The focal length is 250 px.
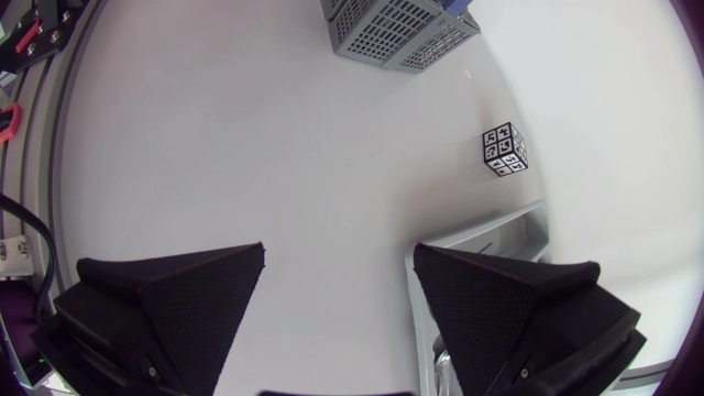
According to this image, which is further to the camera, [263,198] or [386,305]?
[386,305]

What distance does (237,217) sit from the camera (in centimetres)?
17.6

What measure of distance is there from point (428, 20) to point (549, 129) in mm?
566

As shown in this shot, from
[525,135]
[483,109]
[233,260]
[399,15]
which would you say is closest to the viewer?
[233,260]

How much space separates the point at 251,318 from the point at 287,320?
0.096 feet

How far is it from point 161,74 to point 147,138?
6.4cm

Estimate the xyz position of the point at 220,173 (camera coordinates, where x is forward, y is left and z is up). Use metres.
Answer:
(0.178, 0.094, 0.009)

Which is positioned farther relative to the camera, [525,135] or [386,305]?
[525,135]

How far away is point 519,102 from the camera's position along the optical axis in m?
0.564

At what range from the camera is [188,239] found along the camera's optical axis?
6.09 inches

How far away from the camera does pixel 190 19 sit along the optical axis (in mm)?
187

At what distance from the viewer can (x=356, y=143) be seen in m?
0.245

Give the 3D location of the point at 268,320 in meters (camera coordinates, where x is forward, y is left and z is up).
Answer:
(0.167, 0.056, -0.104)

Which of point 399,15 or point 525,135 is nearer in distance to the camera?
point 399,15

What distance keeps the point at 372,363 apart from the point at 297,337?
0.084m

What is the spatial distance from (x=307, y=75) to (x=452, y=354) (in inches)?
9.97

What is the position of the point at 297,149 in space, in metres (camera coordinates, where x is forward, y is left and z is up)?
(0.213, 0.038, 0.031)

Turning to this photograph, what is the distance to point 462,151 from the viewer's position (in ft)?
1.104

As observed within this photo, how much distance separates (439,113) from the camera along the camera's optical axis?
12.96 inches

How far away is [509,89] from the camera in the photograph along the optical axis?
0.570 m

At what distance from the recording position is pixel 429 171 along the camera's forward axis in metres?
0.287

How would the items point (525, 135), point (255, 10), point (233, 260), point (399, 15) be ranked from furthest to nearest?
point (525, 135) → point (255, 10) → point (399, 15) → point (233, 260)

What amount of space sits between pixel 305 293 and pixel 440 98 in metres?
0.322
